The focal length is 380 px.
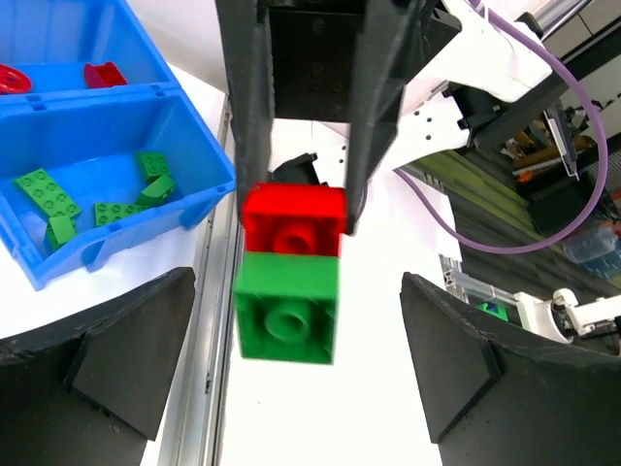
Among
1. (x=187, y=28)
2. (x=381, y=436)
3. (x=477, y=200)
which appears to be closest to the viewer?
(x=381, y=436)

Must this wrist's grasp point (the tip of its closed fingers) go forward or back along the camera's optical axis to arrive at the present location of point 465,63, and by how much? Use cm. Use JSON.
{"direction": "forward", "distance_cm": 18.9}

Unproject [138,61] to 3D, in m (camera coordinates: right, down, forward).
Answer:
(-0.232, -0.235, 0.507)

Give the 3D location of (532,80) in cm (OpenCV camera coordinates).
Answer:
(22.6, -15.9, 38.4)

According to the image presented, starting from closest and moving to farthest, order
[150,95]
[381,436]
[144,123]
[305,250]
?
[305,250], [150,95], [144,123], [381,436]

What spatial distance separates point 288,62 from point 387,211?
0.700m

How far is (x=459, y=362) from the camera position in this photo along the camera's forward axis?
90 mm

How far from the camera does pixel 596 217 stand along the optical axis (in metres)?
3.732

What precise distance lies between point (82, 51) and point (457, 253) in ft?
2.839

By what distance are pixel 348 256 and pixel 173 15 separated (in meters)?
0.512

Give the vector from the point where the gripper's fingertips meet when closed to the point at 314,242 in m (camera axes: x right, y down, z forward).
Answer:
(0.007, -0.015, -0.024)

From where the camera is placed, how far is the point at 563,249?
3956 millimetres

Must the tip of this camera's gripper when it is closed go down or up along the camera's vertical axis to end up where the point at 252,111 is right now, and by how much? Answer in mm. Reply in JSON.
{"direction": "up", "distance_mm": 60}

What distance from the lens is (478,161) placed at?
12.061 feet

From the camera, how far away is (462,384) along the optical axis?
89 mm

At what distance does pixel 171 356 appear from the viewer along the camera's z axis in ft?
0.419

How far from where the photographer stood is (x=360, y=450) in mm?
552

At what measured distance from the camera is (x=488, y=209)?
10.797ft

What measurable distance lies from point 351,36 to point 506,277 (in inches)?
124.34

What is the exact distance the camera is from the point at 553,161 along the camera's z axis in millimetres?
3816

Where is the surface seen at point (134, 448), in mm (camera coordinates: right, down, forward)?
(-47, 57, 101)

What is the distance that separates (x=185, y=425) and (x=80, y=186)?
315 millimetres

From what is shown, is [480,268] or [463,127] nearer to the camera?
[463,127]

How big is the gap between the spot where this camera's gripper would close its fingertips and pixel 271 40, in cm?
10.3

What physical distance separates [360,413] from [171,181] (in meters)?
0.441

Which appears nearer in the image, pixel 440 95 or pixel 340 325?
pixel 440 95

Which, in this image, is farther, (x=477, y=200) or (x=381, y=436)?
(x=477, y=200)
